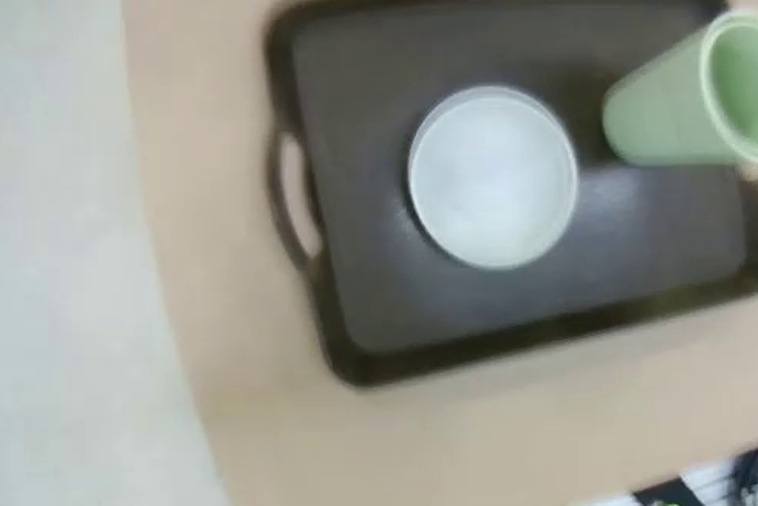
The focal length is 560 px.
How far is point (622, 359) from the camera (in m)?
0.499
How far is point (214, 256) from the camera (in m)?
0.382
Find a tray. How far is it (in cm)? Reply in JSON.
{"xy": [662, 240], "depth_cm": 48.1}
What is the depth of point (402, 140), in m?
0.402
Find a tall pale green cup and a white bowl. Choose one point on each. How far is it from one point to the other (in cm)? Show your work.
Tall pale green cup: at (727, 96), depth ≈ 33.9 cm
White bowl: at (491, 166), depth ≈ 41.2 cm
Gap across the image ≈ 16.8 cm
Depth gap = 41.2 − 33.9 = 7.3 cm
Straight-line distance = √(gap across the image² + depth gap²) = √(16.8² + 7.3²) = 18.3 cm
